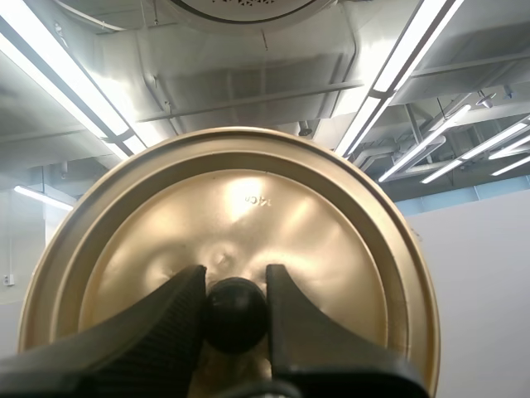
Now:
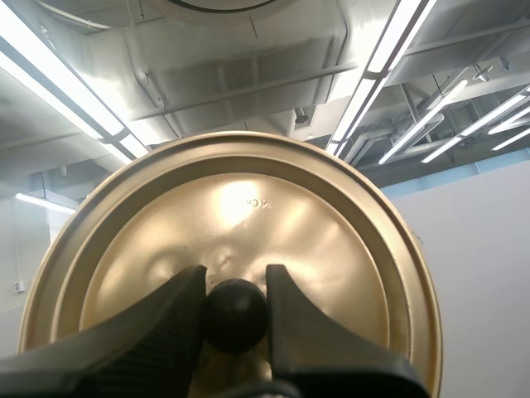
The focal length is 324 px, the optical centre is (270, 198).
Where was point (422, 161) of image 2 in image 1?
[422, 181]
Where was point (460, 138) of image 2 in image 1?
[461, 161]
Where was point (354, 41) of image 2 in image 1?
[362, 60]
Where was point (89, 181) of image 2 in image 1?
[90, 178]
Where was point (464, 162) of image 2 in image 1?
[463, 186]
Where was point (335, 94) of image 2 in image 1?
[340, 110]
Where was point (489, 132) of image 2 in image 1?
[489, 157]
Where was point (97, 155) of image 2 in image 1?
[99, 153]
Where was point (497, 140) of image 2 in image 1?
[496, 166]
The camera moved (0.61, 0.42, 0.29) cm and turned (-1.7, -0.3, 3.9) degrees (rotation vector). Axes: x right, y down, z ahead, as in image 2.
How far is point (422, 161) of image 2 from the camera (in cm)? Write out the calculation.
Same point in image 1: (422, 181)
Lens distortion: small
Without the rotation = (422, 181) rotated by (1.7, 0.3, -3.9) degrees = (423, 161)
Disparity in x = 423 - 422 = 1 px, too small to triangulate
Depth by eye ~ 537.2 cm
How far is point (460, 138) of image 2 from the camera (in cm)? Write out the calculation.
Same point in image 1: (461, 161)
Lens distortion: small
Without the rotation = (461, 161) rotated by (1.7, 0.3, -3.9) degrees = (461, 138)
Disparity in x = 461 - 460 = 1 px, too small to triangulate
Depth by eye ~ 503.2 cm
